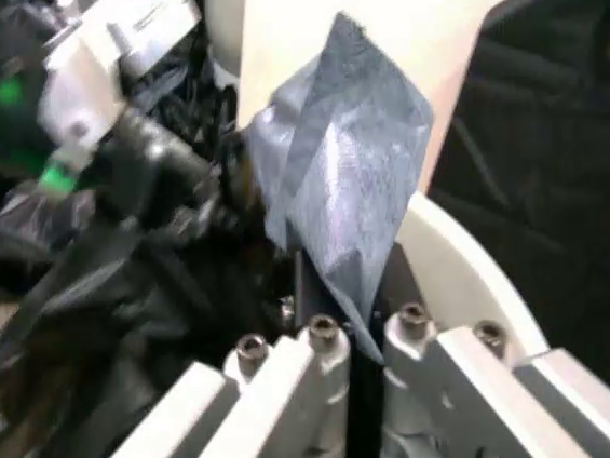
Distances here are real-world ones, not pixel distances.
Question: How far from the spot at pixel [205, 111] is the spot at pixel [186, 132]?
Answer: approx. 7.8 cm

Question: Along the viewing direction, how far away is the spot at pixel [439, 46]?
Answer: approx. 40.8 cm

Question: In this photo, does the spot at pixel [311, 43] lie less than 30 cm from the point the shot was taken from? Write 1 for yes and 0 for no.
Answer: 0

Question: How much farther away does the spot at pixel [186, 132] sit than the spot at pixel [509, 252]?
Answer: approx. 50.1 cm

